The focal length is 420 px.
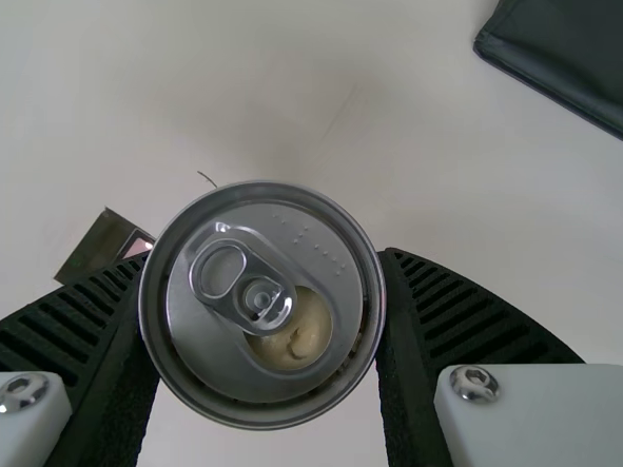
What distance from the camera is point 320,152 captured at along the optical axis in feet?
0.993

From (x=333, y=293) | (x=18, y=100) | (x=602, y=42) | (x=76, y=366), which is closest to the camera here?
(x=76, y=366)

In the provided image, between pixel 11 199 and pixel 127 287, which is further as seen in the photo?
pixel 11 199

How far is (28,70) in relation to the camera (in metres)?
0.301

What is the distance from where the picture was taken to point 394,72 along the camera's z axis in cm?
31.6

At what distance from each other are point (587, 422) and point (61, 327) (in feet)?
0.301

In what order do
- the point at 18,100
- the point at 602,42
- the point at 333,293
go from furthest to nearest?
the point at 18,100, the point at 602,42, the point at 333,293

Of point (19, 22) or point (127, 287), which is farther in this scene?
point (19, 22)

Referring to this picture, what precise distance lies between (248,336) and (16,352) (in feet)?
0.145

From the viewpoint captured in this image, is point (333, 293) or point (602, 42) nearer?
point (333, 293)

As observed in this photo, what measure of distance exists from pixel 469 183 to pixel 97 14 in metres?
0.309

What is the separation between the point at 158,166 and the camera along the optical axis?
11.58 inches

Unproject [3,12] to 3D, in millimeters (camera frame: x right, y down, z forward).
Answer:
(-234, -168, 307)

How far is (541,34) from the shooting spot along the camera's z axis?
0.942 ft

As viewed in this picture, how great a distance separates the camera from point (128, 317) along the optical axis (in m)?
0.089

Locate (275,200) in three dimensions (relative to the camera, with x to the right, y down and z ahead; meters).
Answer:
(-0.008, -0.008, 0.097)

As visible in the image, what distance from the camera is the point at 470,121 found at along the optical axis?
313 millimetres

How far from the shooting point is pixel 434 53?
321 mm

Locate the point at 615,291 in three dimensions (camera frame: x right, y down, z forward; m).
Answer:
(0.218, 0.042, 0.299)

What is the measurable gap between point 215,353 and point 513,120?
30.7 centimetres

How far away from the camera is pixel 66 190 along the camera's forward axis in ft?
0.944

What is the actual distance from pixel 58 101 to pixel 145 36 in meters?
0.081

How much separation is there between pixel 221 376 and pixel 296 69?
27.2 cm
